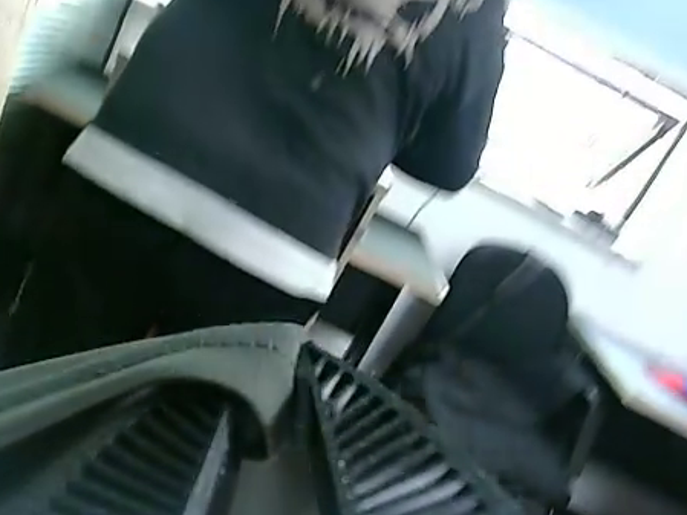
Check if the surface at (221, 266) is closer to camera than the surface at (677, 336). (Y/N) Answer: Y
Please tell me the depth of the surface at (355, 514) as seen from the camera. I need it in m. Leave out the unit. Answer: 0.09
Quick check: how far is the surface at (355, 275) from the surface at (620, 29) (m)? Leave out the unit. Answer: 1.09
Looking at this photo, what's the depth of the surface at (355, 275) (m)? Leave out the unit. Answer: 2.10
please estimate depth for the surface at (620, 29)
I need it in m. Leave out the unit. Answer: 2.11
